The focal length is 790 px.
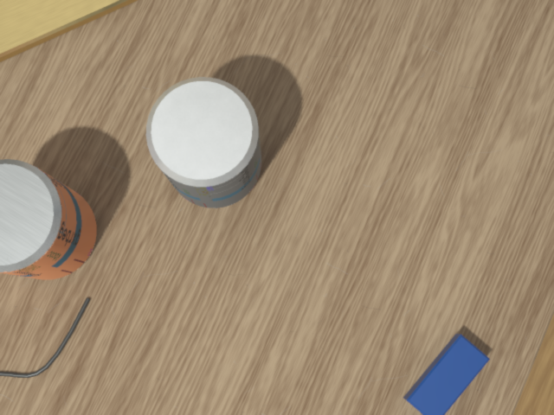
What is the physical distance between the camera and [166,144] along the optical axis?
517 millimetres

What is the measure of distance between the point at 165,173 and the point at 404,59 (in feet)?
0.767

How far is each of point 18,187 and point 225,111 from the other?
0.142m

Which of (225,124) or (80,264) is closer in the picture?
(225,124)

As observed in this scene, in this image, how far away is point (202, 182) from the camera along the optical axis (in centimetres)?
51.5

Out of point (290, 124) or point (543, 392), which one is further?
point (543, 392)

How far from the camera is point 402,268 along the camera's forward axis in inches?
24.24

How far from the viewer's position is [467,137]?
2.067ft

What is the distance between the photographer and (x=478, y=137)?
0.630m

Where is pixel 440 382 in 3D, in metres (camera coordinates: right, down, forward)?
(0.120, 0.129, 0.585)

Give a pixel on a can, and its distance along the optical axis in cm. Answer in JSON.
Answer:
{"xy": [41, 224], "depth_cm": 51.0}

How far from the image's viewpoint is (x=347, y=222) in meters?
0.621

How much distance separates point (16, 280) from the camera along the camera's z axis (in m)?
0.614

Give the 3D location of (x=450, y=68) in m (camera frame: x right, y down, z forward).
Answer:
(0.139, -0.112, 0.638)

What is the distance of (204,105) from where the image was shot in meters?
0.521

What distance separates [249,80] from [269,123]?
0.038 m

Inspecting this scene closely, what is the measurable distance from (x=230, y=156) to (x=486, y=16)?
0.266m

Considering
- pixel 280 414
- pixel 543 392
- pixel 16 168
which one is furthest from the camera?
pixel 543 392
